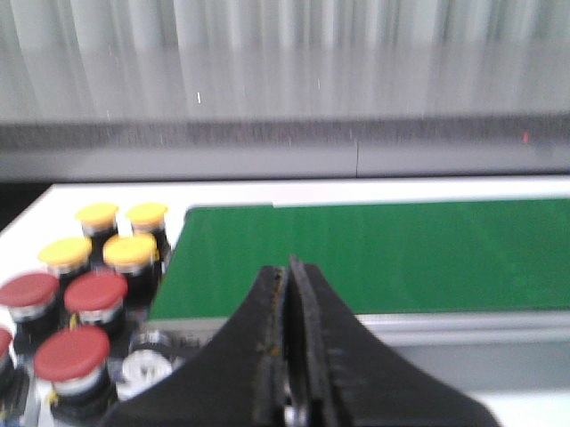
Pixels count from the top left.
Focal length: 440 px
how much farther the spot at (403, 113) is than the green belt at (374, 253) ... 0.228 metres
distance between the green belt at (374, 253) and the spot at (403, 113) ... 0.283 metres
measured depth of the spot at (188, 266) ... 0.321 metres
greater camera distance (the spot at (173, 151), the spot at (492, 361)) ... the spot at (173, 151)
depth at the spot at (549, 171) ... 0.594 metres
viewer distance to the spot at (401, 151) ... 0.576 metres
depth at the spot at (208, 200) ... 0.553 metres
